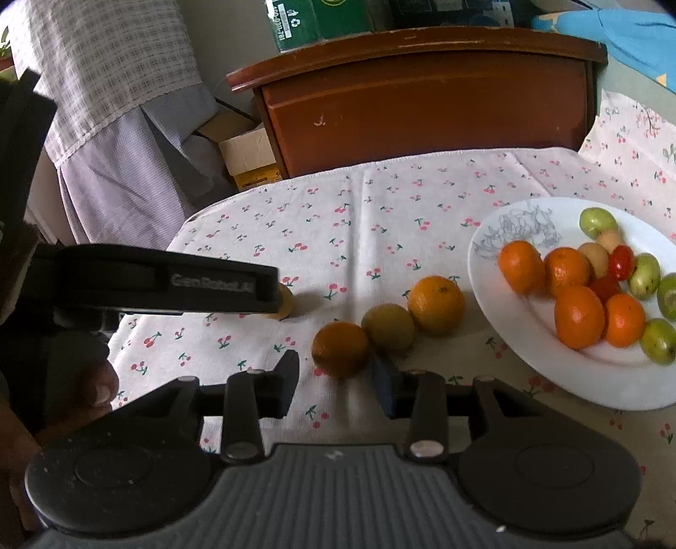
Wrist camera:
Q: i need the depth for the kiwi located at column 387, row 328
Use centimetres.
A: Close to 16.3 centimetres.
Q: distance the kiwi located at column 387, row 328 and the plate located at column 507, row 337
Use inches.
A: Straight line: 2.5 inches.
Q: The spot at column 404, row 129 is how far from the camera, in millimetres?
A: It's 348 millimetres away.
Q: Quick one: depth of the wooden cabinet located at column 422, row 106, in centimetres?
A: Estimated at 32.3 centimetres.
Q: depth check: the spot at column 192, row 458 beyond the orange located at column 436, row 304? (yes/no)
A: No
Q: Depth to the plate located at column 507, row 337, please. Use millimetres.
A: It's roughly 142 millimetres from the lens.
